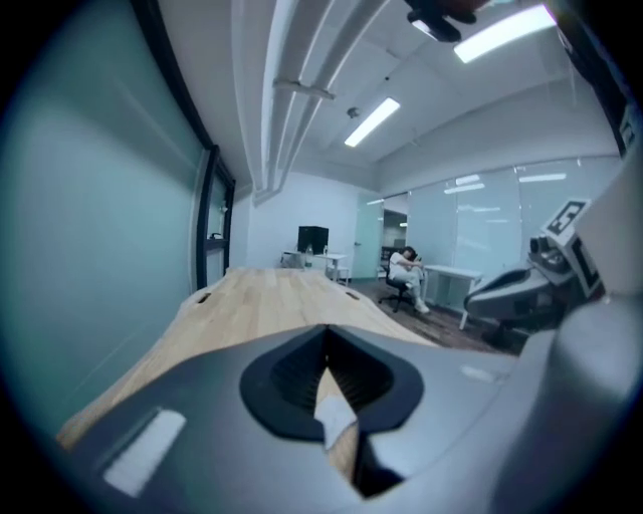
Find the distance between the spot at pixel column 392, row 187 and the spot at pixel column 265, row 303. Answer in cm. about 434.1 centimetres
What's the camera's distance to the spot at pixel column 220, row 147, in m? about 1.053 metres
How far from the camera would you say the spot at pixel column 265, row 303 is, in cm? about 56.4 centimetres
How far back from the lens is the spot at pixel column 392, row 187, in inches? about 149.3 inches
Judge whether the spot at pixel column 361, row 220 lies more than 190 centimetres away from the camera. yes
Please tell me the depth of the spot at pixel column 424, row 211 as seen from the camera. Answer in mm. about 2925 millimetres
